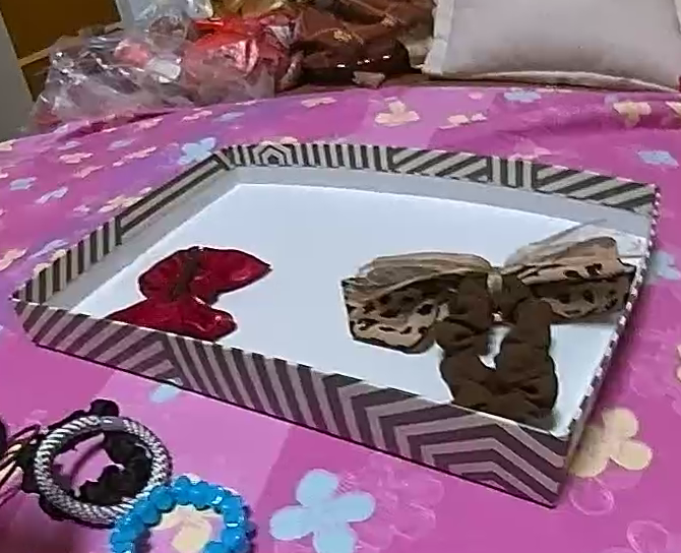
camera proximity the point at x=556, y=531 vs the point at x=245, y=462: the point at x=556, y=531
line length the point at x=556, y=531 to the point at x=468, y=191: 26.2 cm
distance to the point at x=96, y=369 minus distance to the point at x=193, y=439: 6.4 cm
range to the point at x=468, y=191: 41.4 cm
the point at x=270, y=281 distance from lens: 37.0 cm
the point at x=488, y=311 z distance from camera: 27.4 cm
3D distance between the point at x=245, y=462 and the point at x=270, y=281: 14.3 cm
